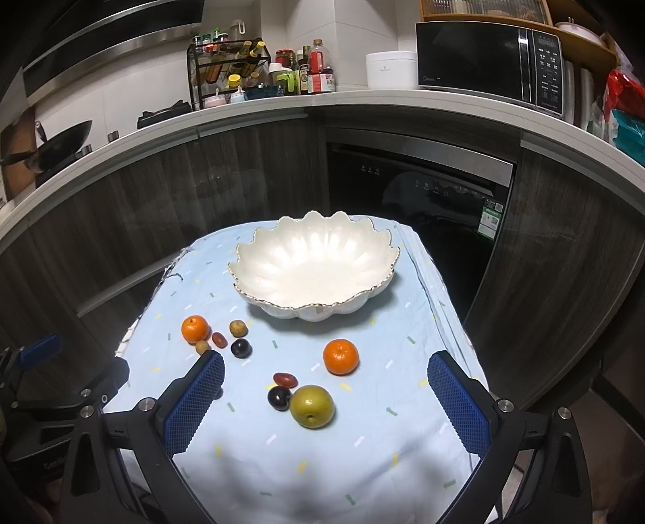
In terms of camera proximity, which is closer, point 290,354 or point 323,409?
point 323,409

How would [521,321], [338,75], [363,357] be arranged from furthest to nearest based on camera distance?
[338,75], [521,321], [363,357]

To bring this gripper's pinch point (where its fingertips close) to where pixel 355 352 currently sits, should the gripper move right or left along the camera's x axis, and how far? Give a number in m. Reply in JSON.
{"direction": "right", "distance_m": 0.035}

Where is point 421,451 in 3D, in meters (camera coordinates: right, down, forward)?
(0.101, 0.184, 0.200)

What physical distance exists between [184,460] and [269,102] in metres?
0.820

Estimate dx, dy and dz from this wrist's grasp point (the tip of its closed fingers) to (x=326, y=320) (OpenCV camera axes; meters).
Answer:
(0.000, 0.029, 0.246)

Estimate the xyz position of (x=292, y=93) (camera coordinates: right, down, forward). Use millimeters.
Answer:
(-133, -722, 775)

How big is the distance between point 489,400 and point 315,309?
0.253 meters

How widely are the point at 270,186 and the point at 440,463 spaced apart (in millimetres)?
813

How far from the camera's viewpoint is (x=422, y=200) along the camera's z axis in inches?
22.32

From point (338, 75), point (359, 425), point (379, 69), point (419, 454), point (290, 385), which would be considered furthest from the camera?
point (338, 75)

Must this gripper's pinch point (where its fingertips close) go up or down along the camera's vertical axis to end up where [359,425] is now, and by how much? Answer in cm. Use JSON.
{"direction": "down", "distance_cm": 12.8}

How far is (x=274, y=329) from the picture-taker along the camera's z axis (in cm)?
36.6

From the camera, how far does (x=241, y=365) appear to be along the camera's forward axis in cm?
31.5

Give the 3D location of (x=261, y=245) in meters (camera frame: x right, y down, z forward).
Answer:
(-0.130, -0.063, 0.480)

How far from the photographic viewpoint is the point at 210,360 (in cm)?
9.5

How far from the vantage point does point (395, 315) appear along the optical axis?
0.370 m

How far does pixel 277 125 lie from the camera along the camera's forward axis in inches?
25.89

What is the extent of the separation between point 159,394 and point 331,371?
0.251 metres

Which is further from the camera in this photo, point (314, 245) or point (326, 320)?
point (314, 245)

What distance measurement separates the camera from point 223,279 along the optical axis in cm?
46.8

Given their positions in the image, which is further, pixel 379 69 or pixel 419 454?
pixel 379 69

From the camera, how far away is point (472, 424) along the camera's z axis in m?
0.063

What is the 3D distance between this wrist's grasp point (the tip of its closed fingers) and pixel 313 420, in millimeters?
148

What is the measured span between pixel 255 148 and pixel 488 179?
2.074ft

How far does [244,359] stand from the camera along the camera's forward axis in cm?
32.2

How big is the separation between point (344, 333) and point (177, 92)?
1240 millimetres
